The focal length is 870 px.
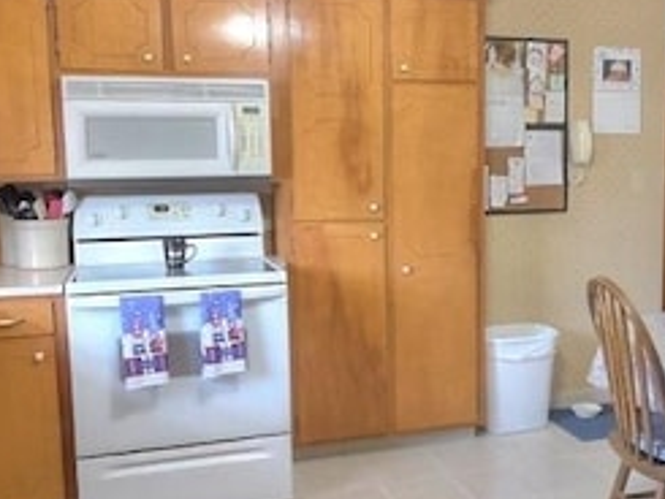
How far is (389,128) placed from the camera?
363 centimetres

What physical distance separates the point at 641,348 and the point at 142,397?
172 centimetres

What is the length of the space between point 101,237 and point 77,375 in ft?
2.09

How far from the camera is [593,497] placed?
317 cm

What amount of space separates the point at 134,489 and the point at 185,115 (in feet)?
4.52

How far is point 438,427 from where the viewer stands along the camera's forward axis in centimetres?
383

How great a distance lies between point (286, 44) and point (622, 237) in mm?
1943

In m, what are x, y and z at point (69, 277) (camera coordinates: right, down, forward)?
(-0.91, 0.11, 3.22)

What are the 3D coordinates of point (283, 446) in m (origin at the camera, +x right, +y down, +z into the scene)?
(-0.17, 0.73, 3.25)

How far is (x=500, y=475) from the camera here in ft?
11.3

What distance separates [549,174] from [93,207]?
6.74 ft

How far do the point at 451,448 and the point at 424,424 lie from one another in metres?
0.16

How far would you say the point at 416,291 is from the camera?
372 cm

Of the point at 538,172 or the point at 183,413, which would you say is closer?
the point at 183,413

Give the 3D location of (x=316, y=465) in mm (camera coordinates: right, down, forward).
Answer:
(-56, 912, 3682)

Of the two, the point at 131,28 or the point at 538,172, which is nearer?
the point at 131,28

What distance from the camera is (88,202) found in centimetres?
353

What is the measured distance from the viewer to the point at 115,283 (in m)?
3.07

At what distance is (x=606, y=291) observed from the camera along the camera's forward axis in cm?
237

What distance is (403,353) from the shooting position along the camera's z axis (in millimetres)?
3731
